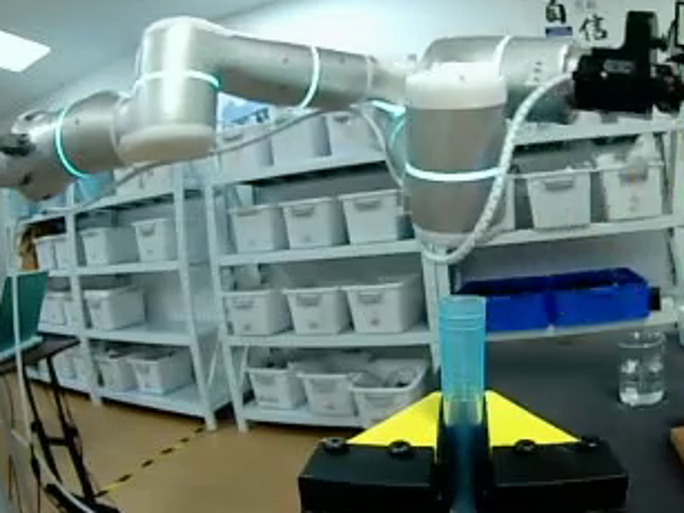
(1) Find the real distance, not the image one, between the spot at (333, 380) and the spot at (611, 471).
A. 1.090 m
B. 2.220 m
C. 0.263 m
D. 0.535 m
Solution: B
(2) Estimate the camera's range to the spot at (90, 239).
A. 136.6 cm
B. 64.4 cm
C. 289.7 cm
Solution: C
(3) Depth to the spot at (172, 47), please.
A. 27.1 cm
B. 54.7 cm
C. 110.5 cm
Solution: B
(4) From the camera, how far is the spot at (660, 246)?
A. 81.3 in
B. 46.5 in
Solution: A
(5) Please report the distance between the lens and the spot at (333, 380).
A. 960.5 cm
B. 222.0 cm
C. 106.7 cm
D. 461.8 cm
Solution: B
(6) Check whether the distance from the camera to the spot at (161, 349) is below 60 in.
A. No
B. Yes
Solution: A
